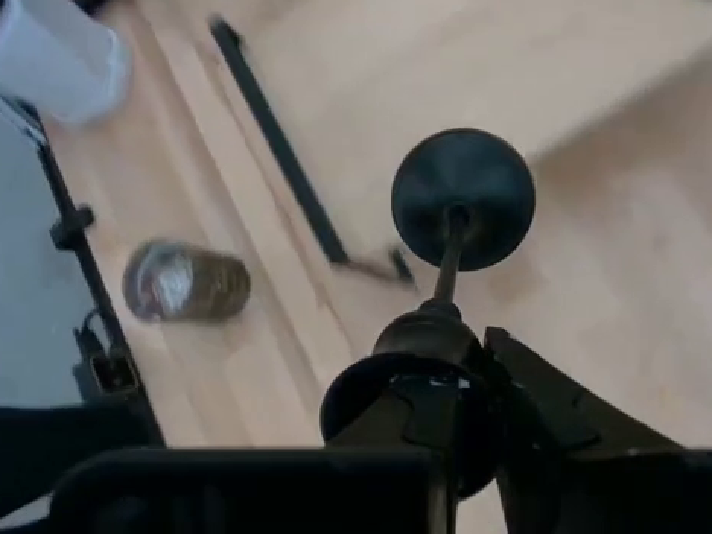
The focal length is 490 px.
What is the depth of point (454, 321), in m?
0.100
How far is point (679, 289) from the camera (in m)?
0.417
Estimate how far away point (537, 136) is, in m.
0.312
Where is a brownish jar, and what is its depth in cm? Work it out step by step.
Pixel: (187, 282)
Opposite edges: (187, 245), (187, 318)
Span in the image = 318 - 245 = 73 px
Physical span ≈ 6.5 cm
Depth = focal length · physical span / span in the image = 490 · 6.5 / 73 = 43.6 cm
